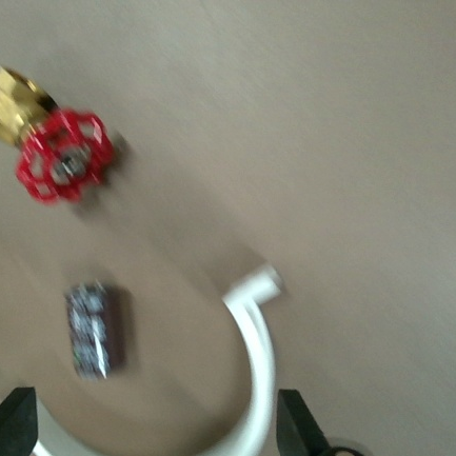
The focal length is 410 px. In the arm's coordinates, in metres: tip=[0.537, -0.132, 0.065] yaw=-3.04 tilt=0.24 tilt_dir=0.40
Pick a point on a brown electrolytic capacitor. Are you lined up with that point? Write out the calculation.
Brown electrolytic capacitor: at (93, 302)
Where the gripper would land: (193, 345)
Offset right in the picture ≈ -0.049 m
Offset up in the picture ≈ 0.029 m
Picture right, in the arm's axes = (cos(yaw), sin(yaw)) = (cos(-3.04), sin(-3.04)) = (-0.995, -0.101)
Picture up, in the arm's axes = (-sin(yaw), cos(yaw)) = (0.101, -0.995)
Move = offset right * picture right + offset up * picture up = -0.049 * (-0.995, -0.101) + 0.029 * (0.101, -0.995) = (0.052, -0.024) m
New position = tip + move = (0.537, -0.132) + (0.052, -0.024) = (0.589, -0.156) m
Length of the move = sqrt(0.052^2 + (-0.024)^2) = 0.057 m
Lined up (within 0.02 m)? 0.057 >= 0.02, so no
